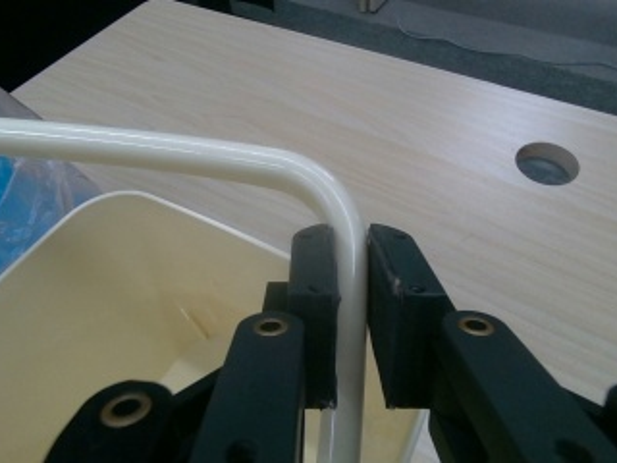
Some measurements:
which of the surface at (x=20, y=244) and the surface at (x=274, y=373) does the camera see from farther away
The surface at (x=20, y=244)
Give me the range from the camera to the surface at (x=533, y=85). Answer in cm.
137.0 centimetres
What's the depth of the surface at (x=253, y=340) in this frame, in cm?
6.5 centimetres
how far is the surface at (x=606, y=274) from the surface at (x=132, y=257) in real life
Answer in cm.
30.4 centimetres
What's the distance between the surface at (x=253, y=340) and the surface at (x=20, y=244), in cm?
17.0 centimetres
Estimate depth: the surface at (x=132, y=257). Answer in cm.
20.0 centimetres
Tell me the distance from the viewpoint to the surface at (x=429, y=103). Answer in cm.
40.4 centimetres
